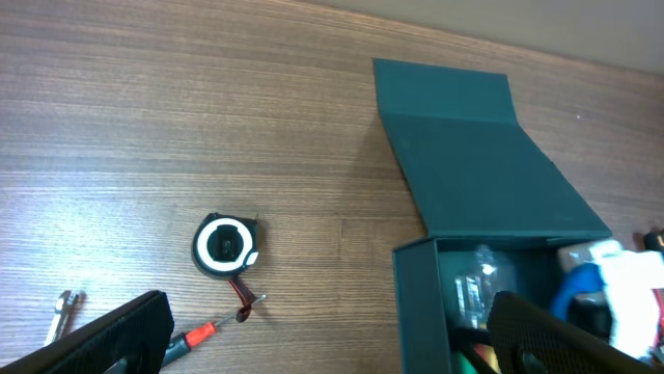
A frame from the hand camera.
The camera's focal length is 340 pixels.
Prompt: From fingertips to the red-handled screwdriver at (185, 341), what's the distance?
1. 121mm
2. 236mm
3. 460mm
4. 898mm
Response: 2.

